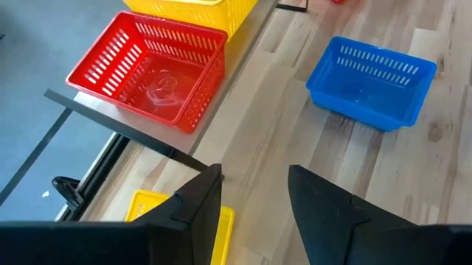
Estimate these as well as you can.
> Considering only the image's vertical axis, to reach the red basket seen at (150, 68), which way does the yellow basket seen at (146, 199) need to move?
up
> Would the gripper's fingertips be past the yellow basket seen at (146, 199) after a 4.6 in push forward?
Nope
> left or right: which way must the blue basket seen at (369, 82) be moved to line up with the gripper?
left
> Relative to the yellow basket seen at (146, 199), tell me if the blue basket seen at (369, 82) is right or left in the image.
right
> Should the gripper move to the right or to the left in order to pull away from the red basket seen at (150, 68)?
right
